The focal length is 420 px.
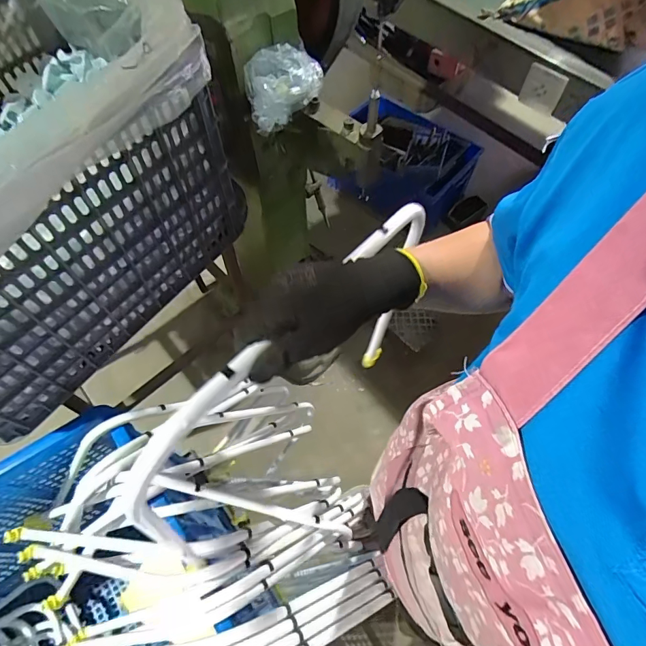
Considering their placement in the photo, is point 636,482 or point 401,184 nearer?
point 636,482

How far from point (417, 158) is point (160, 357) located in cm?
128.6

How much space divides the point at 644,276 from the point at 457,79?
268.6 centimetres

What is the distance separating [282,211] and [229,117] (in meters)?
0.442

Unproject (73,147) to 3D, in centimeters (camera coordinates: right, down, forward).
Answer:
(-28.2, -19.9, 47.6)

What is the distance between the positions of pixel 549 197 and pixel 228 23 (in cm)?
66.4

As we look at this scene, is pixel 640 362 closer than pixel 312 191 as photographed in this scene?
Yes

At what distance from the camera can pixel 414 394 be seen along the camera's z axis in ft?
4.964

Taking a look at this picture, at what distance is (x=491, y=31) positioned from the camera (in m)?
0.981

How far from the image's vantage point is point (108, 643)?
0.748 m

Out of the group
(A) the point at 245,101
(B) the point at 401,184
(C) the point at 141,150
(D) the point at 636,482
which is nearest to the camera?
(D) the point at 636,482

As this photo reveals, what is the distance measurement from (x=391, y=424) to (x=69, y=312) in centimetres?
109.8

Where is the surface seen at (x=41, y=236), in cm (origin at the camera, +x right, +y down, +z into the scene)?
(-36.3, -11.2, 54.6)

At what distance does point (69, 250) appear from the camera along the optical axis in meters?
0.586

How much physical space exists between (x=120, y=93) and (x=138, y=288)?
361 millimetres

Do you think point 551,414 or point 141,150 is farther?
point 141,150

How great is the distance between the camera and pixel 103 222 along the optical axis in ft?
2.010

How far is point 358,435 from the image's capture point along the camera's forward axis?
1407mm

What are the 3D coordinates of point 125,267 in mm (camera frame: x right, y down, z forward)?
(-325, -92, 696)

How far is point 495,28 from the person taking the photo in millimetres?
981

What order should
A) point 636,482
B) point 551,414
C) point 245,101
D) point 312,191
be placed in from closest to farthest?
point 636,482
point 551,414
point 245,101
point 312,191

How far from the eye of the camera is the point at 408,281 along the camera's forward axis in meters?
0.339

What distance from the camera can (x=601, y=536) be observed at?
17.1 cm
